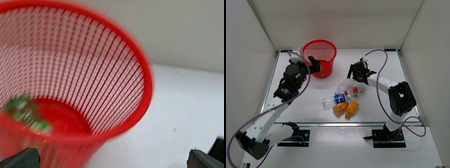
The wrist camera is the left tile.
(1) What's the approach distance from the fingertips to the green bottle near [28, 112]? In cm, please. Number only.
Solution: 24.1
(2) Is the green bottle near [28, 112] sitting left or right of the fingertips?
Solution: left
